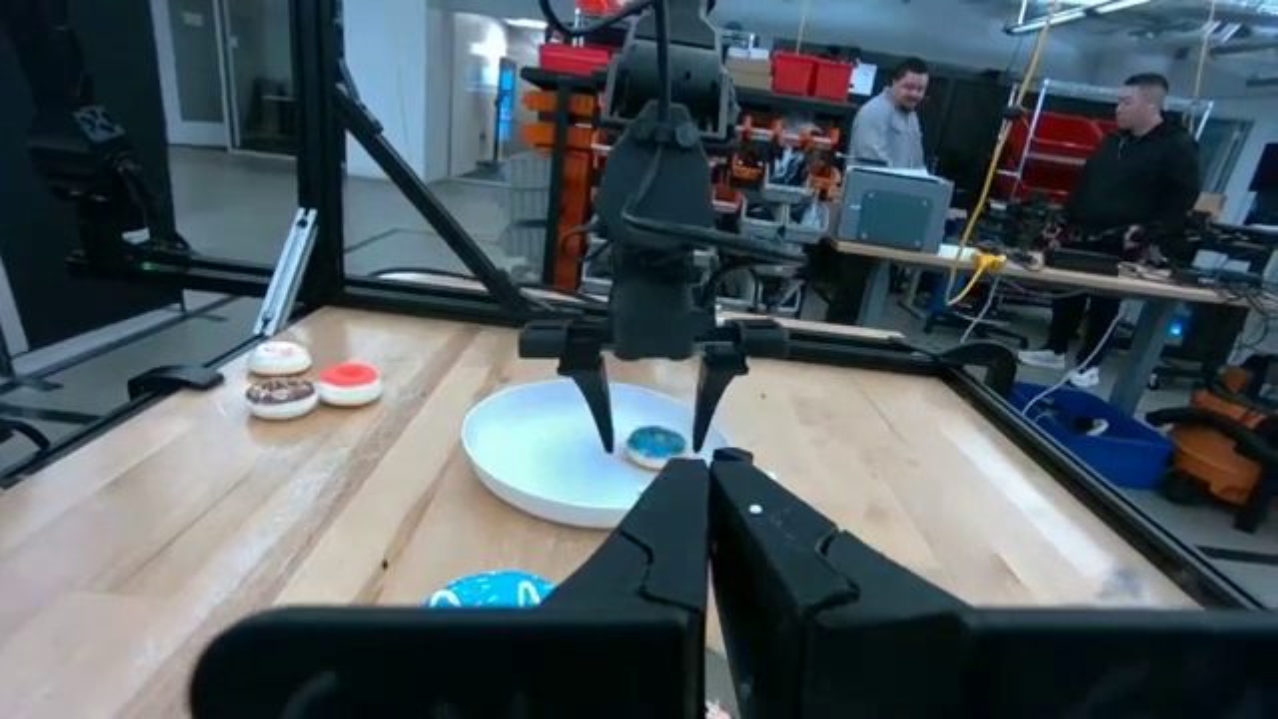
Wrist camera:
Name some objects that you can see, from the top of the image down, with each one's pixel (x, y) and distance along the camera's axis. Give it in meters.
- red plastic bin: [562, 58], 2.559 m
- red plastic bin: [793, 72], 2.095 m
- red plastic bin: [831, 80], 2.100 m
- gray metal box: [897, 210], 2.109 m
- white frosted donut: [280, 358], 0.547 m
- red frosted donut: [346, 374], 0.519 m
- white frosted donut: [350, 384], 0.510 m
- chocolate frosted donut: [274, 398], 0.478 m
- white plate: [538, 448], 0.471 m
- blue plastic bin: [1131, 454], 2.257 m

